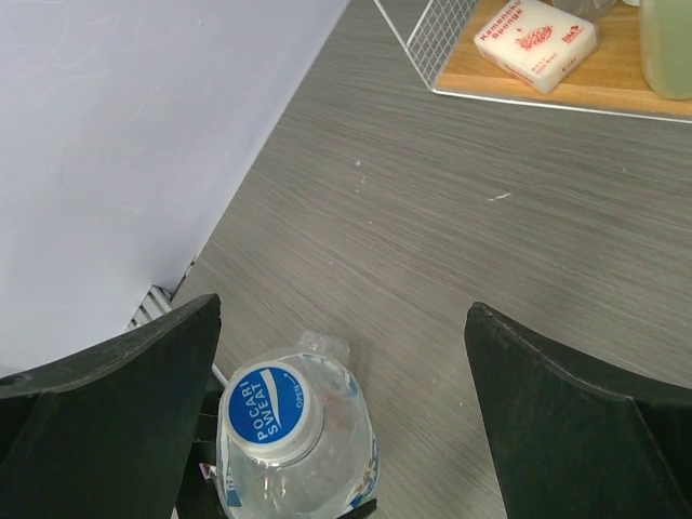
(1) If the camera fired its flash, would the cap @ [275, 415] catch more of that light than the yellow bottle @ [664, 18]?
Solution: Yes.
(2) Where, right or left, would the yellow bottle @ [664, 18] be in a top-bottom flipped copy of the picture?
Solution: Right.
(3) Tracing a straight line with your finger from the yellow bottle @ [664, 18] toward the cap @ [275, 415], do you move left or right?
Solution: Left.
(4) To stretch a string straight from the camera to one object, which needs the shorter string, the yellow bottle @ [664, 18] or the cap @ [275, 415]?
Solution: The cap.
